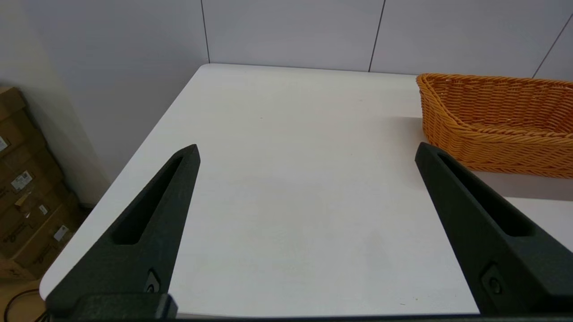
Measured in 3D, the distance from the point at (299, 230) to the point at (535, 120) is 53 cm.
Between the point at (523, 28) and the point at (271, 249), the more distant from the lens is the point at (523, 28).
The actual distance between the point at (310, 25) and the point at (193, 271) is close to 57 cm.
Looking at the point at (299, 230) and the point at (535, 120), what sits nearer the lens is the point at (299, 230).
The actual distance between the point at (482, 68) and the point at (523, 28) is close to 11 cm.
